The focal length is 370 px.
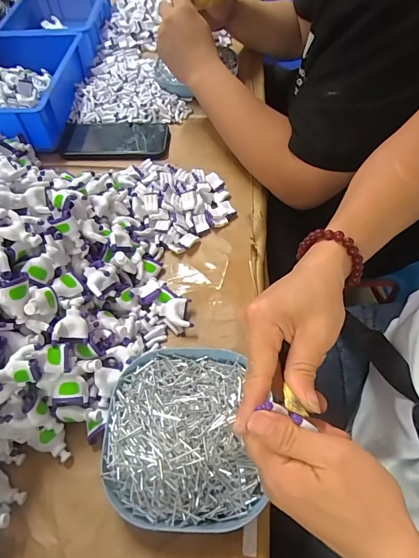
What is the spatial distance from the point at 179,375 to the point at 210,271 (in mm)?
141

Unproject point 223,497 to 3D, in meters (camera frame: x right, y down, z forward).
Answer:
(0.011, 0.173, 0.297)

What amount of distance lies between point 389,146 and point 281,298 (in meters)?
0.194

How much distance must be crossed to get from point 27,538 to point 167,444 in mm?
144

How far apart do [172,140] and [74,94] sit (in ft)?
0.754

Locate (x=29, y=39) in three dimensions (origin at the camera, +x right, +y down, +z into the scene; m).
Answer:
(-0.351, -0.468, 0.709)

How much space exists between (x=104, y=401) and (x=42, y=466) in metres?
0.078

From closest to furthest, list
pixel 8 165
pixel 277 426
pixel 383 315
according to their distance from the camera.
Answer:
1. pixel 277 426
2. pixel 8 165
3. pixel 383 315

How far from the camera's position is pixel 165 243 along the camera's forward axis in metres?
0.463

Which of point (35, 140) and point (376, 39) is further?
point (35, 140)

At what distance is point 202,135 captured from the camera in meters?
0.589

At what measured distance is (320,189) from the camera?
1.589 ft

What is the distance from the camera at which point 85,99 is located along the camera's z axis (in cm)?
63.6

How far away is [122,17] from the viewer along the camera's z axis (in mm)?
806

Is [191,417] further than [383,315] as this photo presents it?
No

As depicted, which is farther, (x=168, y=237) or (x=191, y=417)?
(x=168, y=237)

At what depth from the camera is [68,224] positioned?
0.367m

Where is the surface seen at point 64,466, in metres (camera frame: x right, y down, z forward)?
(-0.131, 0.170, 0.335)

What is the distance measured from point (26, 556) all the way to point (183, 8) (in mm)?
644

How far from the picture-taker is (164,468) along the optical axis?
28.9 centimetres

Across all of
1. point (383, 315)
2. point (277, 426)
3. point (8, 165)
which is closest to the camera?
point (277, 426)

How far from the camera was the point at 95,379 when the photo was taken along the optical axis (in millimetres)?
347

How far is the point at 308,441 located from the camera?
0.691 feet
